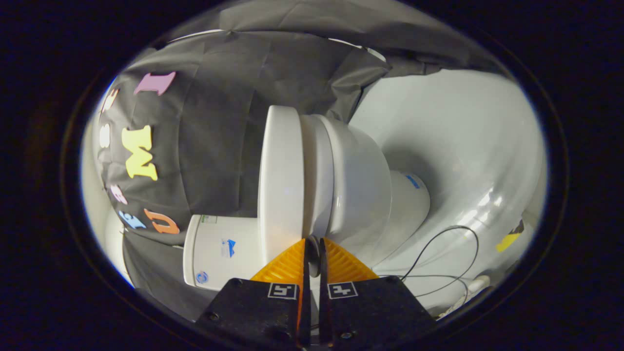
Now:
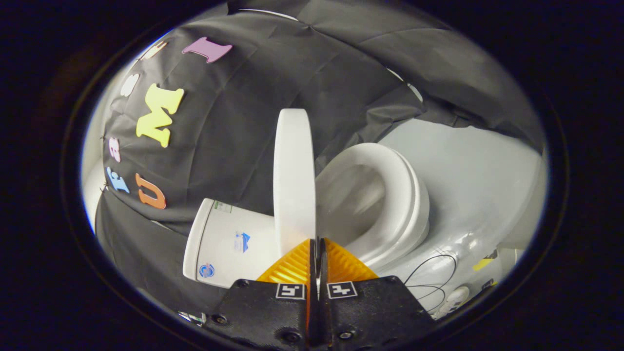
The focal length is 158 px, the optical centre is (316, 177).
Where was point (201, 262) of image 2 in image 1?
[196, 270]
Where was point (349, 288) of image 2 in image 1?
on the gripper
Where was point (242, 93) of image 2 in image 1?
[201, 109]
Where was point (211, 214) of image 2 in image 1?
[199, 227]
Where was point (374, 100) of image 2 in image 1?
[332, 73]
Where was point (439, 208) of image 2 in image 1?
[437, 171]
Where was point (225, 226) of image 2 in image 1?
[212, 236]
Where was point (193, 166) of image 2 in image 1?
[187, 188]
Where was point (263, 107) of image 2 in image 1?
[224, 115]
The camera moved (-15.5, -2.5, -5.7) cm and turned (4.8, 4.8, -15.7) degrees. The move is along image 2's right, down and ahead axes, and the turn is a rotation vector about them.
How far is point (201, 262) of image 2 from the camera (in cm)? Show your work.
Match in image 1: (196, 270)
Lens distortion: too large to triangulate
Depth by eye ≈ 27.3 cm
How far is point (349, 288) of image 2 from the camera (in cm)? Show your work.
Match in image 1: it moves with the camera, so can't triangulate
Depth by eye ≈ 6.1 cm
